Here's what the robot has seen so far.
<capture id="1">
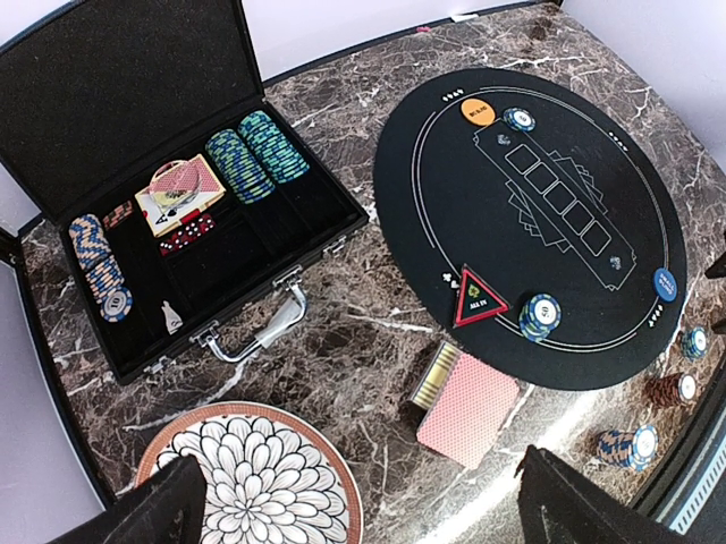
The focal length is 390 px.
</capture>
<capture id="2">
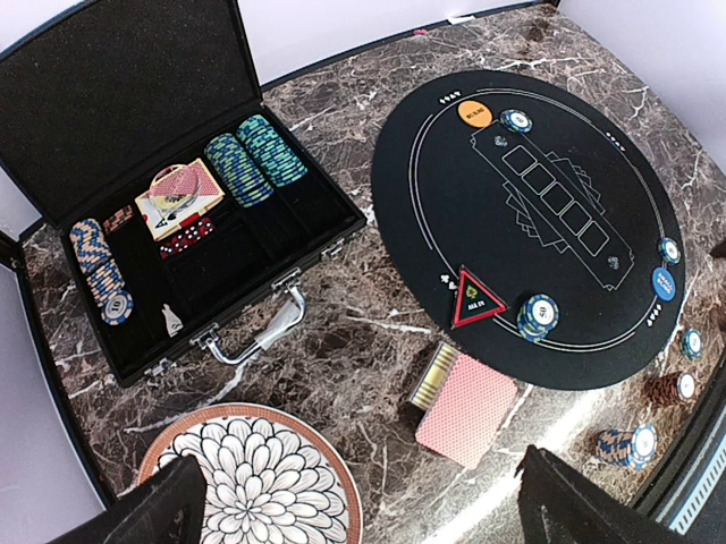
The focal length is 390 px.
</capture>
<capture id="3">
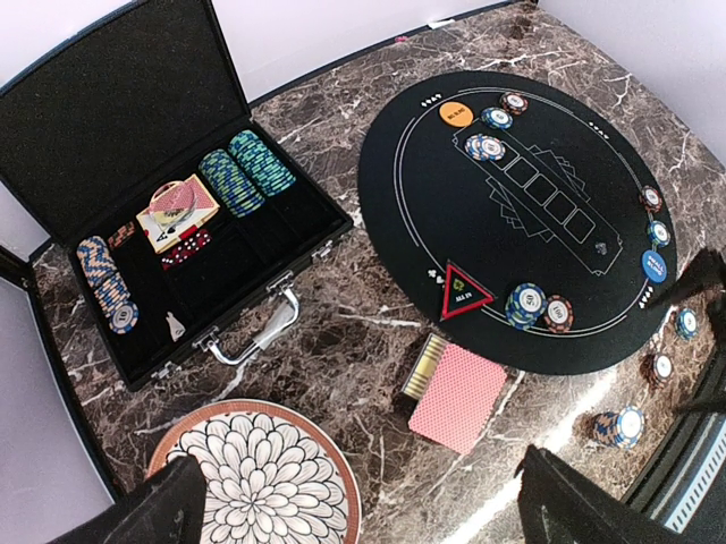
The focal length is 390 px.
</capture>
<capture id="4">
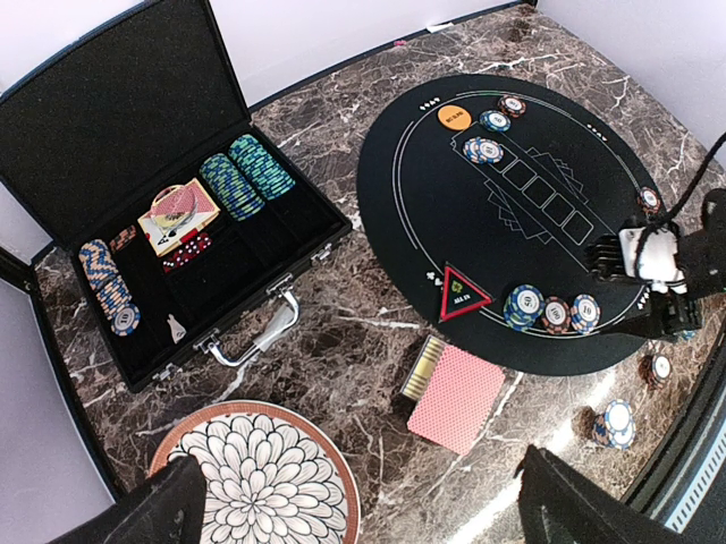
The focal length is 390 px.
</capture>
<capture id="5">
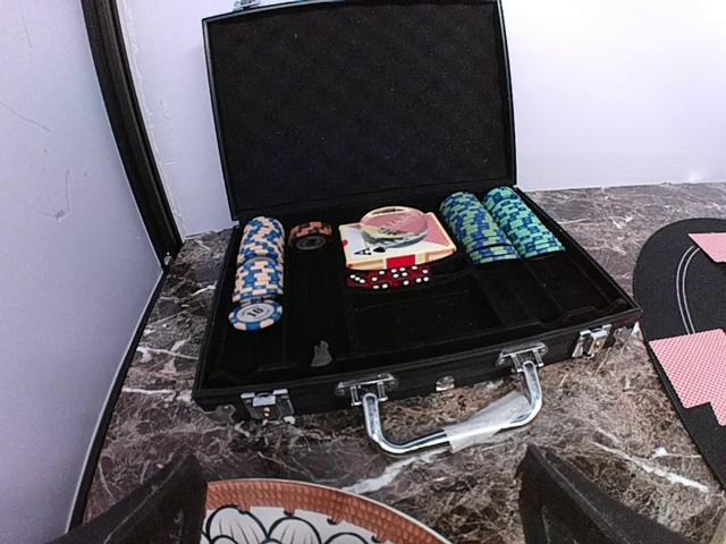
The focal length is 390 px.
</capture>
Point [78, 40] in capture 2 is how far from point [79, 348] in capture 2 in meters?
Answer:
Best guess: 0.318 m.
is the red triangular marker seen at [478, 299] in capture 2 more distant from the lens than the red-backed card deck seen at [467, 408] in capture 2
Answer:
Yep
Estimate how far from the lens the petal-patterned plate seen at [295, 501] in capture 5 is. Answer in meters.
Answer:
The petal-patterned plate seen at [295, 501] in capture 5 sits about 0.150 m away.
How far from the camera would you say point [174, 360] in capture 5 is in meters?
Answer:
About 0.272 m from the camera.
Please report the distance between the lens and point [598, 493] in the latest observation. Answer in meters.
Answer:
Roughly 0.060 m from the viewpoint.
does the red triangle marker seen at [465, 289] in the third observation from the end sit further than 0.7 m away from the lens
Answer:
Nope
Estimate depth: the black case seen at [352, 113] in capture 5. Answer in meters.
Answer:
I'd say 0.350 m.
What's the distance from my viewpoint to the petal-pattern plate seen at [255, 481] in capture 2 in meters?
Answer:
0.312 m from the camera.
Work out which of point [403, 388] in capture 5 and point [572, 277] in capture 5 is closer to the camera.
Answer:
Should be point [403, 388] in capture 5.
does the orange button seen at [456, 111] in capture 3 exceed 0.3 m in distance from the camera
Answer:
Yep
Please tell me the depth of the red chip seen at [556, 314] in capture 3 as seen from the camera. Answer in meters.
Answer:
0.393 m.
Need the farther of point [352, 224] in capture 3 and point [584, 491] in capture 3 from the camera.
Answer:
Point [352, 224] in capture 3 sits farther back.
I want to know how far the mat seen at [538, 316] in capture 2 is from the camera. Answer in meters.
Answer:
About 0.373 m from the camera.
